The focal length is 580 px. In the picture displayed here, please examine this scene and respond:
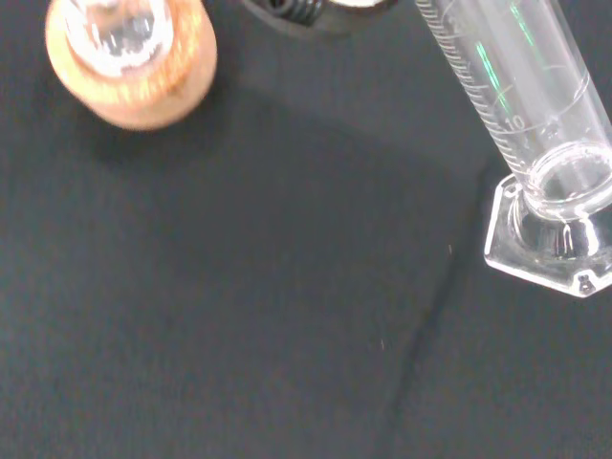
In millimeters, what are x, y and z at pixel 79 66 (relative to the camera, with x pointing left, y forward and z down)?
(109, 281, -78)

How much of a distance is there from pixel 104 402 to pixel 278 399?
0.286 ft

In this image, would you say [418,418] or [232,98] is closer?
[418,418]

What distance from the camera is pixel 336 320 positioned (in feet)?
0.966

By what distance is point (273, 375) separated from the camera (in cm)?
29.1

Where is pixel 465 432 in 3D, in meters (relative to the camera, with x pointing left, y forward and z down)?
(-0.075, 0.281, 0.097)

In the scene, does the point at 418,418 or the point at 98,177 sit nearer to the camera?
the point at 418,418

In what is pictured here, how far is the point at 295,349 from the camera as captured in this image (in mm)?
293

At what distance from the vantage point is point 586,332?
0.288 meters

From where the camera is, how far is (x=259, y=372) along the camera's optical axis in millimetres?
292

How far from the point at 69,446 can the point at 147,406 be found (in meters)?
0.043

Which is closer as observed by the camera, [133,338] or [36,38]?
[133,338]

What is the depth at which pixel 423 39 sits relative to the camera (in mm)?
315

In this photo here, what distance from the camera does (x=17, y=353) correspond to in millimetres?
302

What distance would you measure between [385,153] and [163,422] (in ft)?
0.581

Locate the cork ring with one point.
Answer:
(134, 58)

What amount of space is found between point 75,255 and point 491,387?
0.727 ft

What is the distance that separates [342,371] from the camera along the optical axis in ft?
0.951
